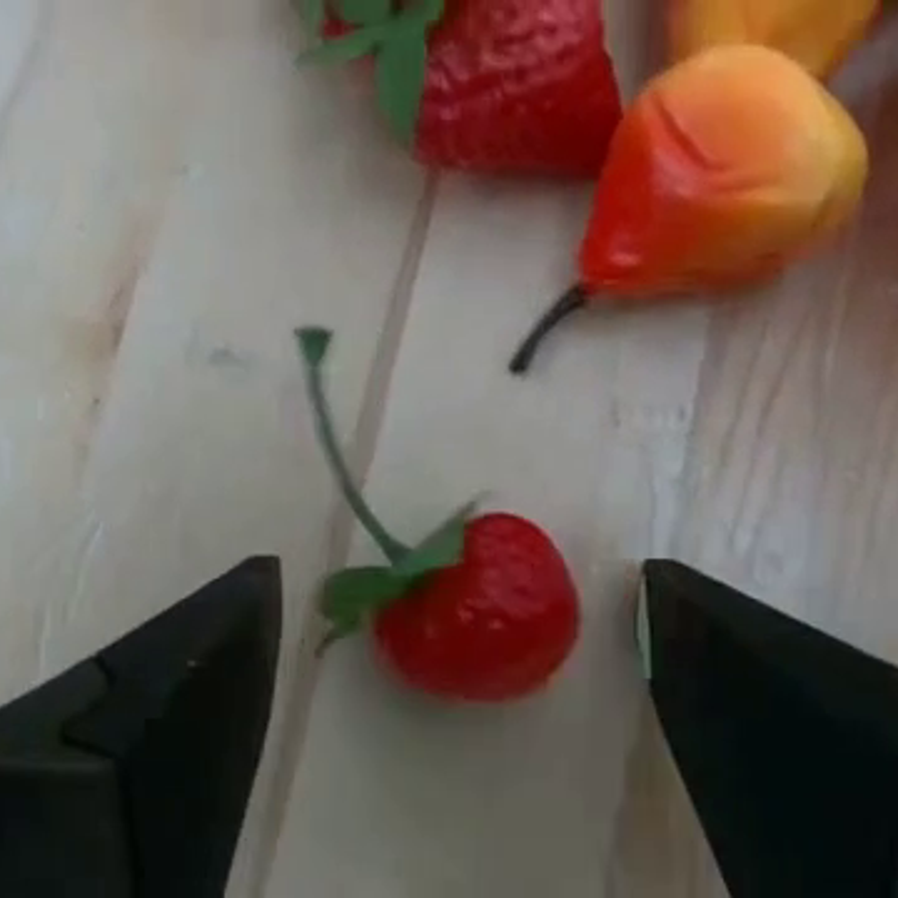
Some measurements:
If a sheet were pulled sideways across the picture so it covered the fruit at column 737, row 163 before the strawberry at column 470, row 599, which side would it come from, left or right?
right
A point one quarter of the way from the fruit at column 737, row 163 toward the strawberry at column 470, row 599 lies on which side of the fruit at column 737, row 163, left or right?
left
